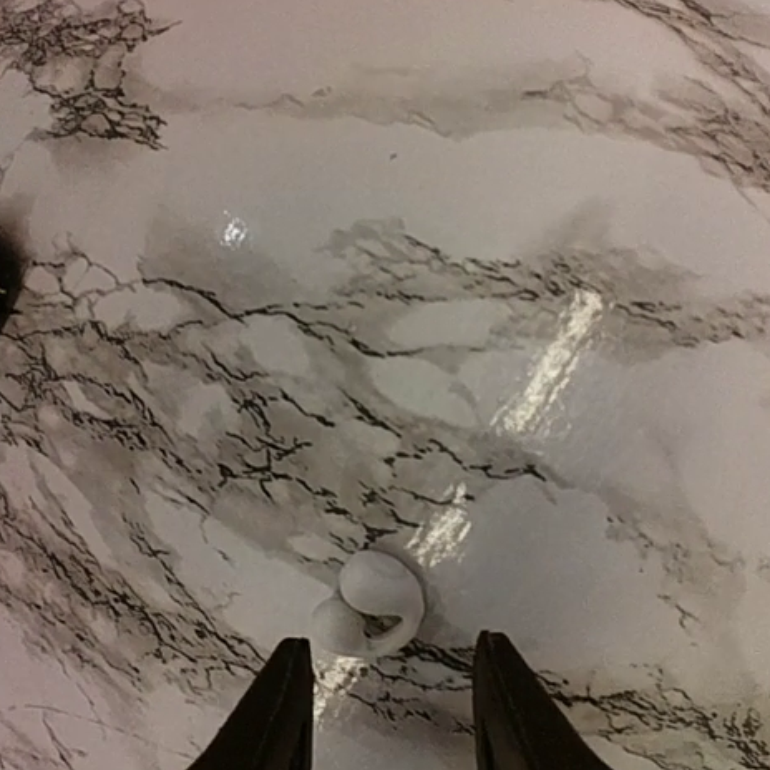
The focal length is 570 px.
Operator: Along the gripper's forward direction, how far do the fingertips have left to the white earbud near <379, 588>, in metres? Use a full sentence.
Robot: Counting only the direction the gripper points, the white earbud near <379, 588> is ahead of the jaw tips by 0.031m.
